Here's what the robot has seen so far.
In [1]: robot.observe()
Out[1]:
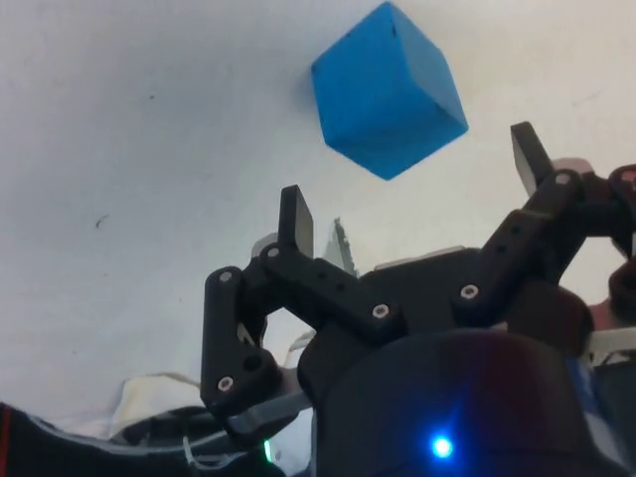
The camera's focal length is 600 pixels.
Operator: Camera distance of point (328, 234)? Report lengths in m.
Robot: 0.437 meters or so.
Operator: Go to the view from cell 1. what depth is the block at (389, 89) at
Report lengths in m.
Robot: It's about 0.253 meters away.
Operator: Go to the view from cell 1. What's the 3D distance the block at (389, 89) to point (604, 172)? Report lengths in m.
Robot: About 0.233 meters, straight-line.
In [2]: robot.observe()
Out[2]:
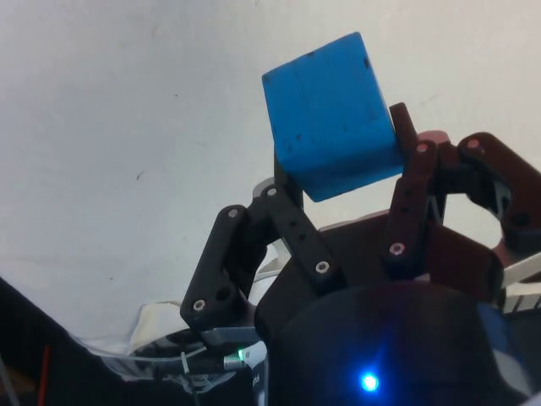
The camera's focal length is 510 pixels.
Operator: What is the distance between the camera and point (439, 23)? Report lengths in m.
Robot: 0.432 meters.
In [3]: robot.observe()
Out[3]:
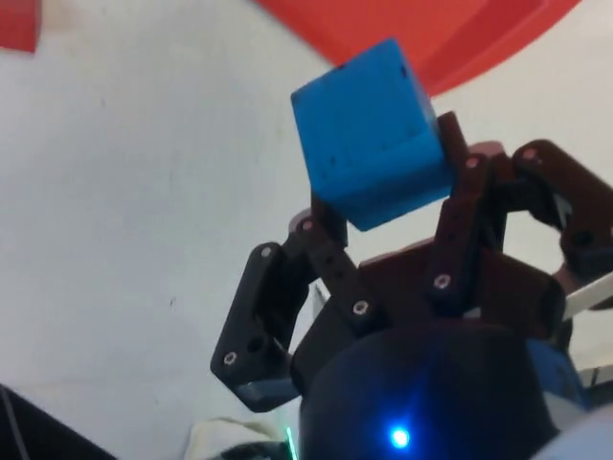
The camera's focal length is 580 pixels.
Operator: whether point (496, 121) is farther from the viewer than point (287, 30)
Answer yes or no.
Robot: yes
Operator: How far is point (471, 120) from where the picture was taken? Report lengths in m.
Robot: I'd say 0.507 meters.
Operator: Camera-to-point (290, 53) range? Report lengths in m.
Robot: Approximately 0.428 meters.
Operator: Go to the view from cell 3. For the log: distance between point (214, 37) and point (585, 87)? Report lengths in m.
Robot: They're about 0.312 meters apart.
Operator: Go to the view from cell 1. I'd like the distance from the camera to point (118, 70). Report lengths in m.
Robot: Roughly 0.286 meters.
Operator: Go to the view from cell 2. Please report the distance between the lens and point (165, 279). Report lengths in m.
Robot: Estimated at 0.714 meters.
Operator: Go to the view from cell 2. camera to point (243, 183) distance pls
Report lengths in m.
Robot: I'd say 0.568 meters.
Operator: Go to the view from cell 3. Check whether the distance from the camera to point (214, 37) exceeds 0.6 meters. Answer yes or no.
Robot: no
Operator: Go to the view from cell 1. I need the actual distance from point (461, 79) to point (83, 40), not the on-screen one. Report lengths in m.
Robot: Close to 0.187 meters.
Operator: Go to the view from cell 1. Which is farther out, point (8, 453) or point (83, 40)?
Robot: I think point (8, 453).
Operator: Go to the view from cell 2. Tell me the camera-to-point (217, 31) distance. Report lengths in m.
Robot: 0.414 meters, roughly.
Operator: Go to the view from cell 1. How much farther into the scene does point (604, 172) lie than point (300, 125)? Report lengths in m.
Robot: Roughly 0.081 meters.
